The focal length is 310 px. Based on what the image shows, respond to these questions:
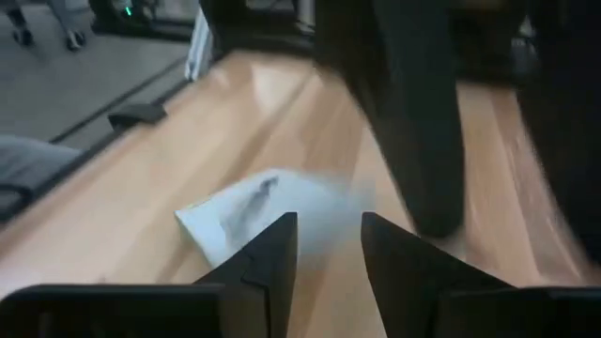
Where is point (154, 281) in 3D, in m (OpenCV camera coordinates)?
(-0.090, 0.068, 0.185)

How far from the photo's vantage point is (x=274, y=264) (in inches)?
2.65

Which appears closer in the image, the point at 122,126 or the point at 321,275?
the point at 321,275

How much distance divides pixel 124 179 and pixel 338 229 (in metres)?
0.180

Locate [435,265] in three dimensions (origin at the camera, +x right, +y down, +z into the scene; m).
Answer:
(0.030, 0.021, 0.067)

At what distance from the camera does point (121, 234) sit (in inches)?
8.31

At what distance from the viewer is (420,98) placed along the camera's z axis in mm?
70

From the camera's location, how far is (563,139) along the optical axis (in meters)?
0.080

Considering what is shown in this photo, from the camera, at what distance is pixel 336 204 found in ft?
0.748

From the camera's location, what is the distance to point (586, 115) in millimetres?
75

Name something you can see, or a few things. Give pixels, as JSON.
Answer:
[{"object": "card", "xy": [254, 211]}]

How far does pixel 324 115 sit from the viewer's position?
1.067ft

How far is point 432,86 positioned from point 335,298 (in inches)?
5.72

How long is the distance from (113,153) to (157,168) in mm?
52

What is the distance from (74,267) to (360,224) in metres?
0.189

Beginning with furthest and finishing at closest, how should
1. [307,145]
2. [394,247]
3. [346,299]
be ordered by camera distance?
1. [307,145]
2. [346,299]
3. [394,247]

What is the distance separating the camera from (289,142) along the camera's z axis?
29.1 cm

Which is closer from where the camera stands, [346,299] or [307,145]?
[346,299]
